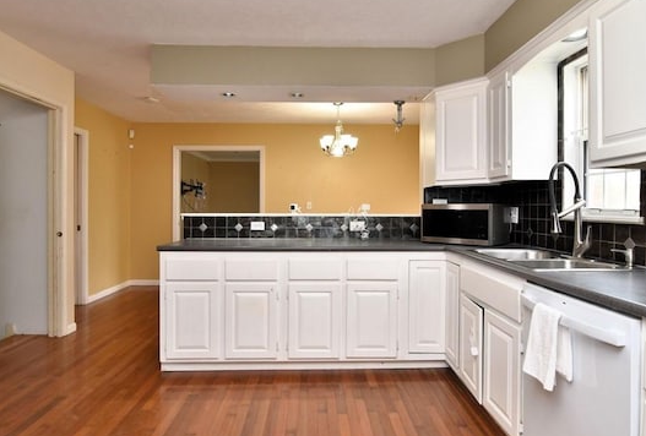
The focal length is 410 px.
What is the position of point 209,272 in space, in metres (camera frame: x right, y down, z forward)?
(-0.80, 0.38, 2.90)

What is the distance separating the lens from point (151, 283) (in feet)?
19.9

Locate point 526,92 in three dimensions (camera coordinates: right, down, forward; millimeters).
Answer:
(1244, -768, 2465)

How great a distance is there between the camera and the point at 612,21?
1.58 meters

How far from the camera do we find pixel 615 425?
1262 mm

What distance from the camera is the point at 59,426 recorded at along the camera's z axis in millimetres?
2226

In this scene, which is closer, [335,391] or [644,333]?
[644,333]

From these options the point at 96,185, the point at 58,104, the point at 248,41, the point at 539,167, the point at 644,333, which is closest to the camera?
the point at 644,333

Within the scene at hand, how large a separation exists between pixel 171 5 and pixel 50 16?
2.83 ft

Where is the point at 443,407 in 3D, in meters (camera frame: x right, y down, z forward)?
(0.70, 1.11, 2.41)

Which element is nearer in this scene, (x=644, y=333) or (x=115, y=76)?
(x=644, y=333)

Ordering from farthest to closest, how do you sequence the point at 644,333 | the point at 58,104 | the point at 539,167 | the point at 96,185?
the point at 96,185
the point at 58,104
the point at 539,167
the point at 644,333

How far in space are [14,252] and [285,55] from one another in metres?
3.01

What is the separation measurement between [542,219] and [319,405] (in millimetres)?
1833

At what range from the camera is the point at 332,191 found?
6244 mm

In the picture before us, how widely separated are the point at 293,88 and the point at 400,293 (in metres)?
1.75

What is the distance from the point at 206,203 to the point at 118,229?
363cm

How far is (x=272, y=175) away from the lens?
20.2ft

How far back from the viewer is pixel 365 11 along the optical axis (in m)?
2.57

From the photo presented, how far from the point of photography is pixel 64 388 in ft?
8.85

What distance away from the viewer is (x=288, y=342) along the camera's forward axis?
292cm

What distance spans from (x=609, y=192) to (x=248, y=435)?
2.29m
